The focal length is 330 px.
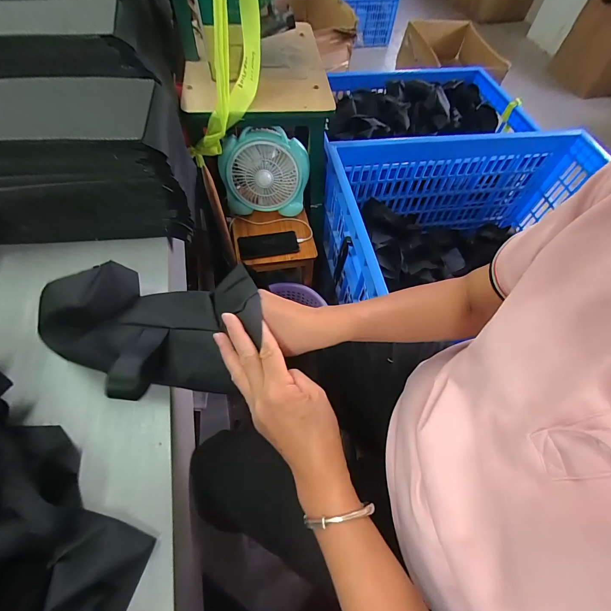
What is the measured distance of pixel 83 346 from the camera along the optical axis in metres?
0.335

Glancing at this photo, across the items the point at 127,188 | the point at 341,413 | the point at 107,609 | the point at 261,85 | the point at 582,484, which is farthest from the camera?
the point at 261,85

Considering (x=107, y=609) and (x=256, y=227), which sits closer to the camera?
(x=107, y=609)

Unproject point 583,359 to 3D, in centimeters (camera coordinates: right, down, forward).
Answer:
(16.7, 3.3, 19.6)

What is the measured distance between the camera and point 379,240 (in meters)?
1.031

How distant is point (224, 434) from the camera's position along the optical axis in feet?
1.628

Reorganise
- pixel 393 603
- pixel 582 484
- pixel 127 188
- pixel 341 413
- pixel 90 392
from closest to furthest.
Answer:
pixel 582 484 < pixel 393 603 < pixel 90 392 < pixel 127 188 < pixel 341 413

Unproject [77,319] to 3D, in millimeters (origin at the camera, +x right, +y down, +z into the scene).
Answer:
(-229, 14, 328)

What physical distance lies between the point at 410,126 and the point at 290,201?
69.4 cm

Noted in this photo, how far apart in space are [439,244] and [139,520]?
1.148 metres

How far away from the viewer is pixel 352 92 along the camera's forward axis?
132.5cm

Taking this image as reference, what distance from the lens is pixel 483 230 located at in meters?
1.266

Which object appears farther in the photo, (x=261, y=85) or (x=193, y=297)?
(x=261, y=85)

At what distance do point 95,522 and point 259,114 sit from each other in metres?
0.754

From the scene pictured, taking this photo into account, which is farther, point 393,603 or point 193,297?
point 193,297

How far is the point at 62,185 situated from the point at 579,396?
1.871 ft

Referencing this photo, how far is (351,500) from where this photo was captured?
27.1 centimetres

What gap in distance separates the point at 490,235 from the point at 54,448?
1.399m

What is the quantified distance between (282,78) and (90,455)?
86.3 cm

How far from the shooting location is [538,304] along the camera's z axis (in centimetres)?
23.9

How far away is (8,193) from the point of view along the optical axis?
1.371ft

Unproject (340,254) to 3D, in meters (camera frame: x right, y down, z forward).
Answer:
(0.095, -0.136, 0.878)

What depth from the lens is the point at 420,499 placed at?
1.089 feet
